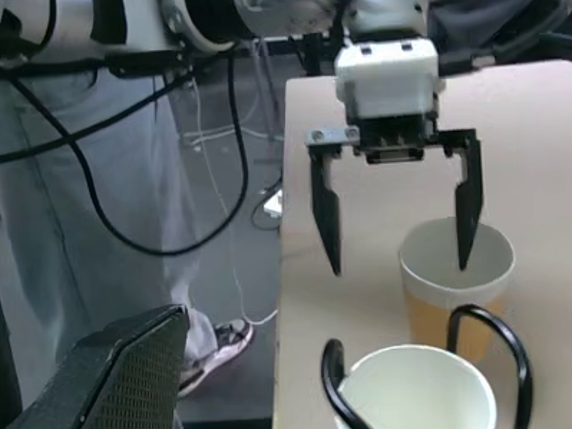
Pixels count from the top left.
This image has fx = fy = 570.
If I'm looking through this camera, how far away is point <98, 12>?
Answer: 39.6 centimeters, roughly.
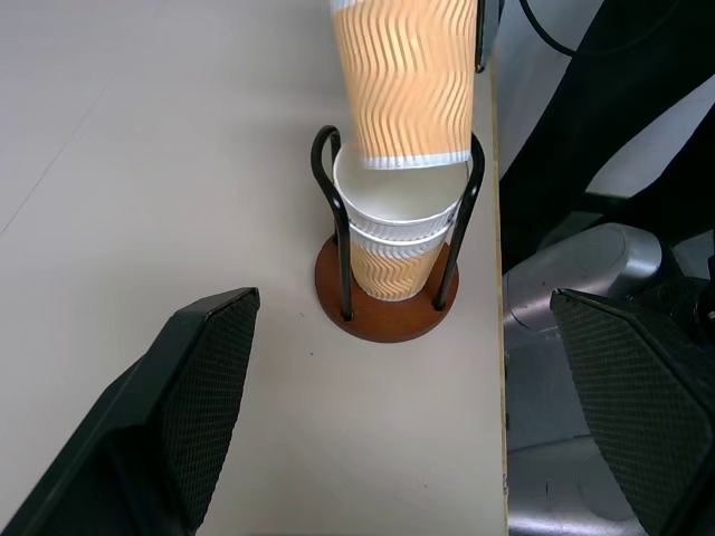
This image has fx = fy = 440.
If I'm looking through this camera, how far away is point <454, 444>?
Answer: 27.4 centimeters, roughly.
